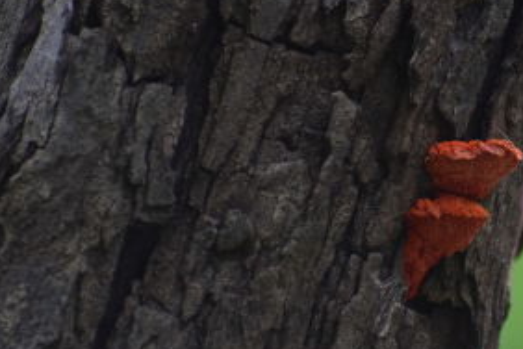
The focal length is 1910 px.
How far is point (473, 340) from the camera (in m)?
0.833
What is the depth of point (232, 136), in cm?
76.9
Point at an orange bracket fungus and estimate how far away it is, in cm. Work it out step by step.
Position in the image: (453, 203)
Edges: (407, 297), (492, 140)
Size in the image = √((492 − 407)² + (297 − 140)²) = 179 px
Actual size ≈ 7.5 cm
Depth = focal length × actual size / size in the image = 1910 × 7.5 / 179 = 80.0 cm
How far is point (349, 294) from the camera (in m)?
0.791
